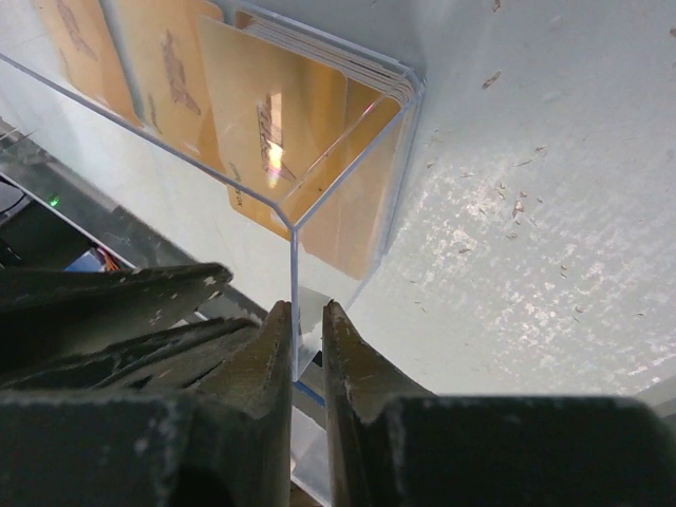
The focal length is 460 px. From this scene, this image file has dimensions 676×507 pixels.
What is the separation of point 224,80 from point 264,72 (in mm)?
23

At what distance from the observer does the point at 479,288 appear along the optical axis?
0.170 meters

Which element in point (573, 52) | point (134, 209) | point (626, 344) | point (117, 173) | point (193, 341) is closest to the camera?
point (573, 52)

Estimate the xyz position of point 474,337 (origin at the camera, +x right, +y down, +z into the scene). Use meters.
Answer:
(0.056, 0.035, 0.192)

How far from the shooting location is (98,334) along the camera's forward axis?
0.134 meters

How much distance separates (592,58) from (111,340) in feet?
0.488

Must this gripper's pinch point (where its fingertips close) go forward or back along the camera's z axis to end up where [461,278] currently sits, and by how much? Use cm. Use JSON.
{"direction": "forward", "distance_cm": 2.2}

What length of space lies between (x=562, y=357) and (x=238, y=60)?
0.155 meters

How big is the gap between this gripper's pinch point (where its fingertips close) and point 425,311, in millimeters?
69

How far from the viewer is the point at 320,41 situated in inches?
5.22

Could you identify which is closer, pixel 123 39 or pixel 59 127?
pixel 123 39

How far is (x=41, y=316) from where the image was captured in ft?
0.380

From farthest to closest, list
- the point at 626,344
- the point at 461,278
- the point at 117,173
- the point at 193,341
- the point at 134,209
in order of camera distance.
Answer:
the point at 134,209
the point at 117,173
the point at 461,278
the point at 626,344
the point at 193,341

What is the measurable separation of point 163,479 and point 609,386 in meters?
0.176

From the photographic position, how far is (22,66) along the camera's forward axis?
26.3cm

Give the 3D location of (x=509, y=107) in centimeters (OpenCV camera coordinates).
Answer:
(4.3, -3.7, 11.6)

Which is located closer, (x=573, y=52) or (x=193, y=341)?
(x=573, y=52)

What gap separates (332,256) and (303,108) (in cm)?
6.3

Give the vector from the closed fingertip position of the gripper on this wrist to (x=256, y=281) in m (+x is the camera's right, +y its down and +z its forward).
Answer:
(-0.042, 0.000, 0.133)

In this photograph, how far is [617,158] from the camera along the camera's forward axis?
4.32 inches

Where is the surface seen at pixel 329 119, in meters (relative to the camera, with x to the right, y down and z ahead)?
(-0.003, -0.041, 0.139)

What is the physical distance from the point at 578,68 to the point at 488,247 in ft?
0.211

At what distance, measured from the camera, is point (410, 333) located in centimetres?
21.9

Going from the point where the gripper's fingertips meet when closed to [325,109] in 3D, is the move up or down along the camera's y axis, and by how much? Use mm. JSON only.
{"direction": "up", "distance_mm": 61}

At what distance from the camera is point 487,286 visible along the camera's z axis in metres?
0.166

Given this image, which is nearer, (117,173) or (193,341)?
(193,341)

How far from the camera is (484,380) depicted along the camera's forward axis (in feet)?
0.691
